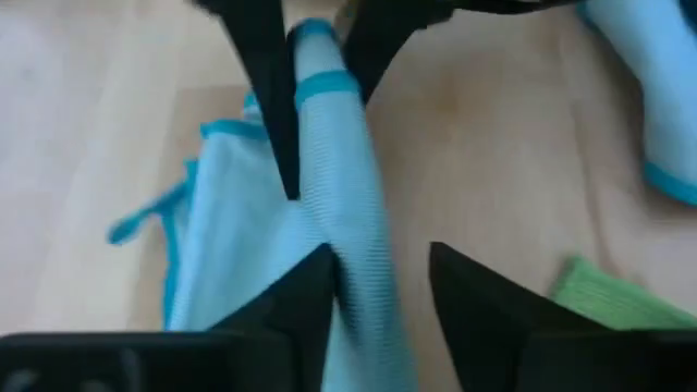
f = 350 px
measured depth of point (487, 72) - 157 millimeters.
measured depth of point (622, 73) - 147 millimeters.
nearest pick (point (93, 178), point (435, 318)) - Point (435, 318).
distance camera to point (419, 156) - 149 millimeters.
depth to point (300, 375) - 64 millimeters.
